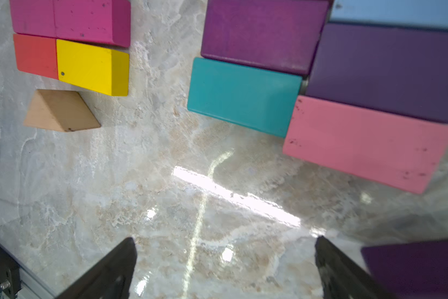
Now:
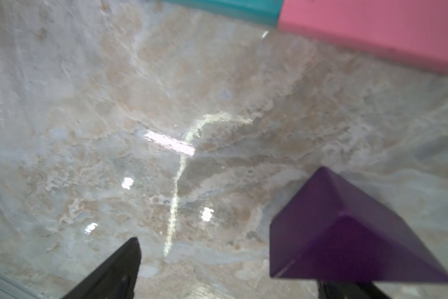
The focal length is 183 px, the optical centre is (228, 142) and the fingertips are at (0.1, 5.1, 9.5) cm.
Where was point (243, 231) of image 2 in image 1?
[263, 275]
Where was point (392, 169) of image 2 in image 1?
[378, 235]
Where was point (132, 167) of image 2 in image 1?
[180, 214]
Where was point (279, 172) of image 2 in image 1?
[291, 229]
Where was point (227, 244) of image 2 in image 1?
[250, 286]
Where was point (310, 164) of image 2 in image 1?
[314, 225]
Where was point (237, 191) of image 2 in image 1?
[258, 240]
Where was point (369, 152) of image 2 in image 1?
[357, 220]
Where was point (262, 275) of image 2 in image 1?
out of view
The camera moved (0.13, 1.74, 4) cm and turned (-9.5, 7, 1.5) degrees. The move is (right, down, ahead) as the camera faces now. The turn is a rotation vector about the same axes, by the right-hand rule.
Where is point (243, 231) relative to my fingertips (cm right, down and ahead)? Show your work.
Match in image 1: (263, 275)
Lens distortion: small
Without the rotation = (263, 275) rotated by (9.5, -7, -1.5) degrees = (241, 231)
Parallax in x = 241 - 243 = -2 px, too small to triangulate
Depth by eye ≈ 10.8 cm
Right of the camera ≈ 0.9 cm
Down from the camera ≈ 4.9 cm
From the fingertips = (right, down, depth) - fingertips = (0.9, 4.9, 10.8) - (0.1, 5.1, 9.5) = (0.8, -0.2, 1.3) cm
Would the fingertips close on that exact spot? maybe
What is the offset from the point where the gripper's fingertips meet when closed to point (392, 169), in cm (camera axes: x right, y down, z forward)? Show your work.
Match in image 1: (378, 235)
Lens distortion: small
Without the rotation = (378, 235) rotated by (9.5, -7, -1.5) degrees = (338, 191)
Parallax in x = 338 - 392 = -54 px
Pixels from centre = 338 - 228 = 110 px
Depth = (focal length × move right - pixels from centre × move ahead) / parallax = (183 × 0.13 - 110 × 4) / (-54) = (23.79 - 440) / (-54) = -416.21 / (-54) = 7.7 cm
Right of the camera = (x - centre x) × depth / focal length = (392 - 228) × 7.7 / 183 = 6.9 cm
Down from the camera = (y - centre y) × depth / focal length = (169 - 142) × 7.7 / 183 = 1.1 cm
From the fingertips = (right, down, depth) - fingertips = (6.9, 1.1, 7.7) - (0.1, 5.1, 9.5) = (6.8, -4.0, -1.8) cm
Would the fingertips close on that exact spot? no
